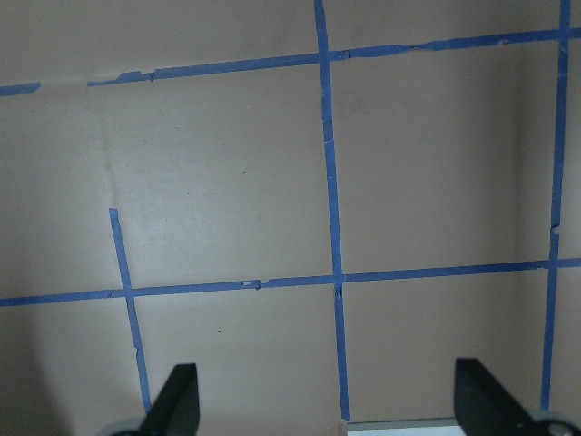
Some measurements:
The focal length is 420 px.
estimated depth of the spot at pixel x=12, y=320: 51.0 cm
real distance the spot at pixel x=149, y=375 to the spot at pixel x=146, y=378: 0.5 cm
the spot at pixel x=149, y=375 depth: 51.9 cm
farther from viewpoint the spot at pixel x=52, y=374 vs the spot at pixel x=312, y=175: The spot at pixel x=52, y=374
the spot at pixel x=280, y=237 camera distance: 47.1 cm
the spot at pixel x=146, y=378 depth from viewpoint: 52.0 cm
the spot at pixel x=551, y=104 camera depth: 42.6 cm
